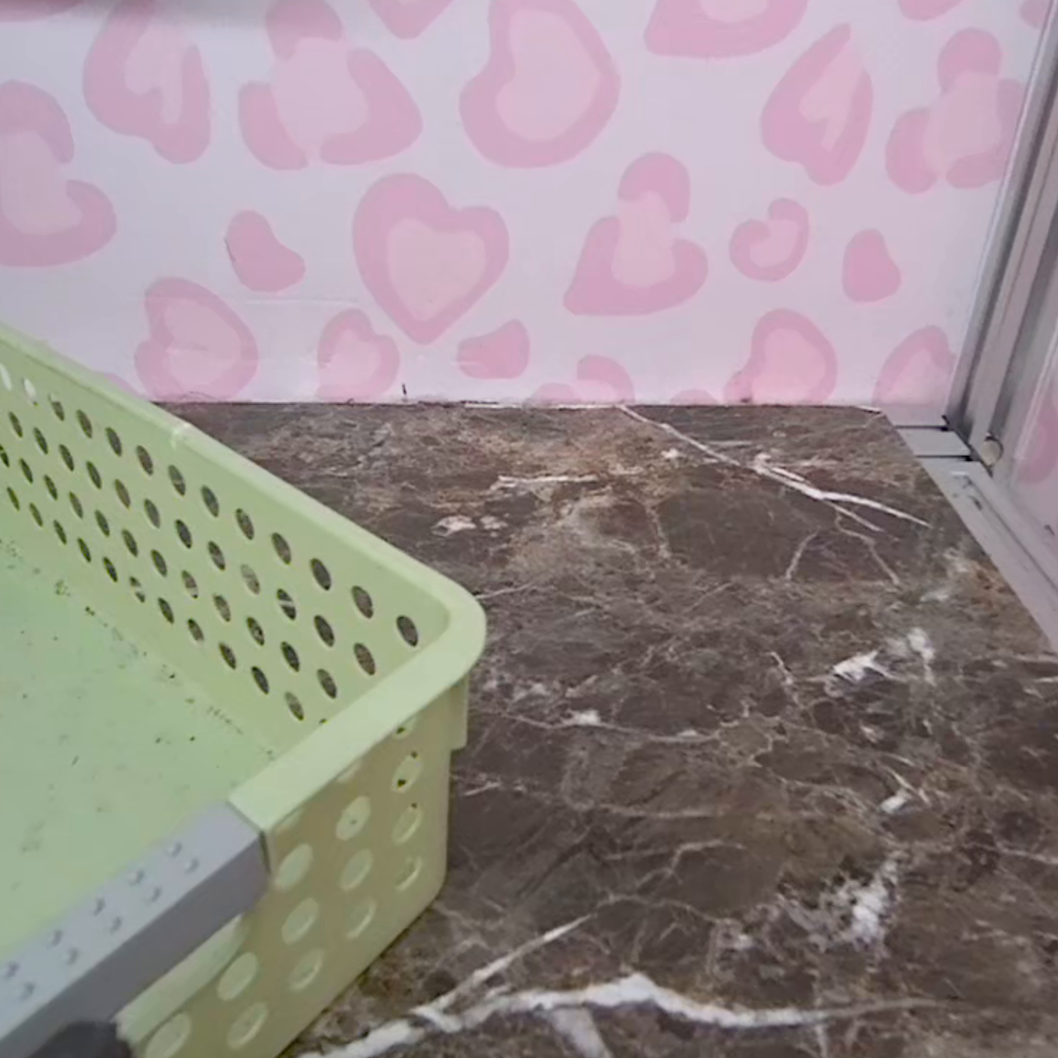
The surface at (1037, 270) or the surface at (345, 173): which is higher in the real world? the surface at (345, 173)
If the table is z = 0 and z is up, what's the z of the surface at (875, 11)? 16.2 cm
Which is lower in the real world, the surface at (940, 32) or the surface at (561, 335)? the surface at (561, 335)
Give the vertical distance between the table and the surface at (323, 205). 7.3 cm
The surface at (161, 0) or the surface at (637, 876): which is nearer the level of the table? the surface at (637, 876)
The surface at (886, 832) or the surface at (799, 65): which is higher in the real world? the surface at (799, 65)
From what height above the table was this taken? 21.0 cm
